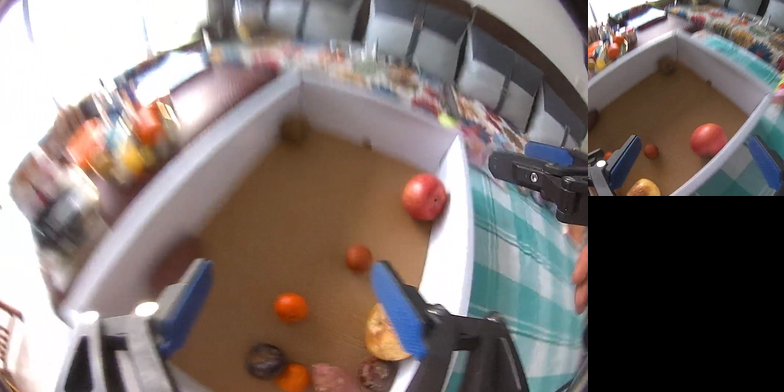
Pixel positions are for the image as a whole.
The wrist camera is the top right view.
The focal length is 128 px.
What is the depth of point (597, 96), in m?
0.263
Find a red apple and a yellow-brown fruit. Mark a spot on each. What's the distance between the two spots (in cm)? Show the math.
Red apple: pixel (708, 142), depth ~ 20.0 cm
Yellow-brown fruit: pixel (644, 194), depth ~ 15.6 cm
Gap in the image plane ~ 13.8 cm
Depth gap = 20.0 - 15.6 = 4.4 cm
Distance = sqrt(gap in the image plane**2 + depth gap**2) = sqrt(13.8**2 + 4.4**2) = 14.5 cm
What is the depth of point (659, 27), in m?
0.691
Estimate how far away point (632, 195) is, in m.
0.145
